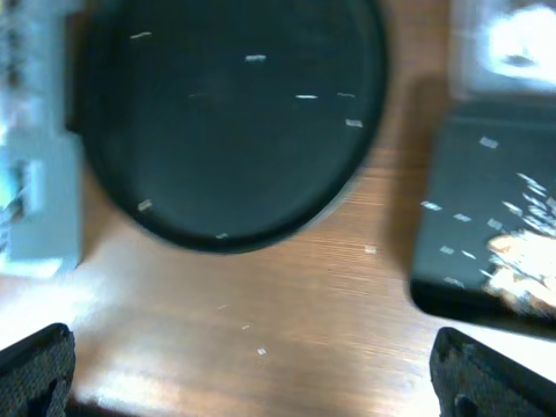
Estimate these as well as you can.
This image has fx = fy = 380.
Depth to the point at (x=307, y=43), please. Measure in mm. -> 385
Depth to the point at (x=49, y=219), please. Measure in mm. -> 419
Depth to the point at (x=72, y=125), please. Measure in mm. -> 443
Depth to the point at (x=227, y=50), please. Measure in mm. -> 406
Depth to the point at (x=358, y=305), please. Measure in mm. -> 391
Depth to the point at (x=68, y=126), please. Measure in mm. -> 441
